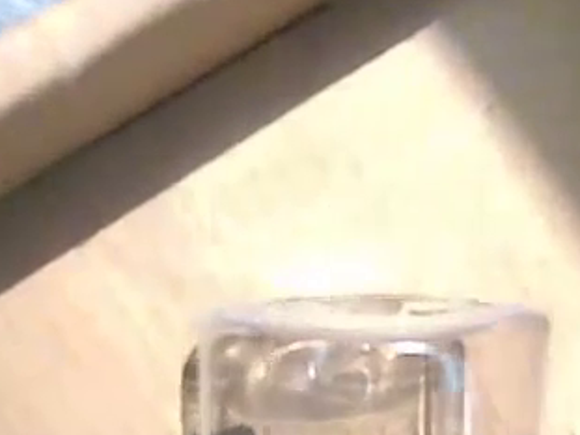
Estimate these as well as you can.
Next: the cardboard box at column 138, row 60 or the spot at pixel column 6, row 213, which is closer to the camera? cardboard box at column 138, row 60
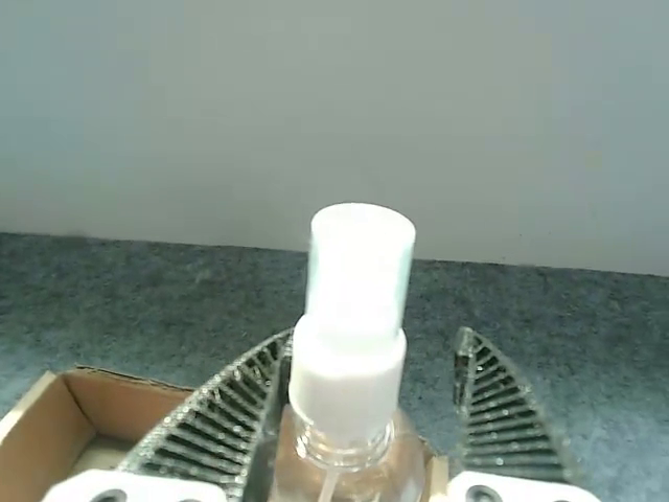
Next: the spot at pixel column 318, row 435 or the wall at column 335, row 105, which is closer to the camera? spot at pixel column 318, row 435
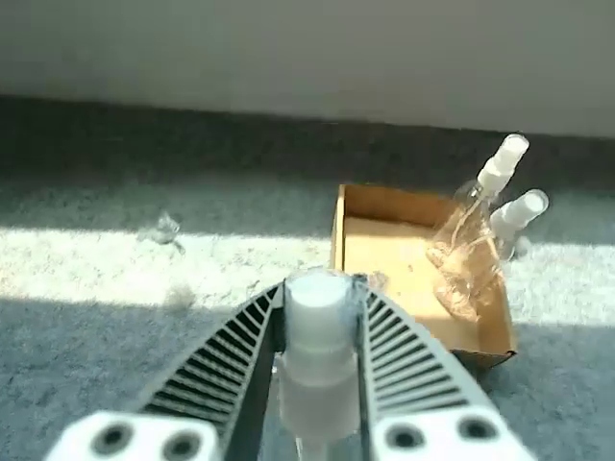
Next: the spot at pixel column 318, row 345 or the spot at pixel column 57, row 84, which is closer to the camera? spot at pixel column 318, row 345
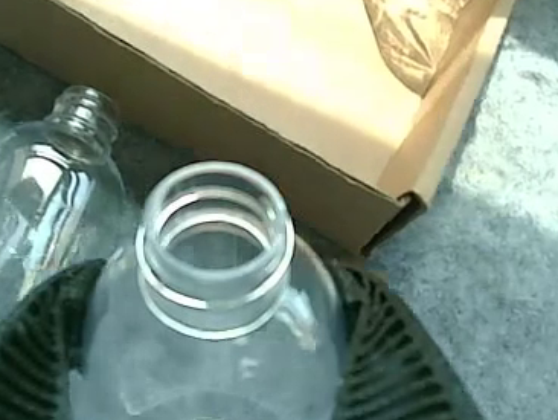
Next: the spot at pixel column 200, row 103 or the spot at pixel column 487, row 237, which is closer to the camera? spot at pixel column 200, row 103
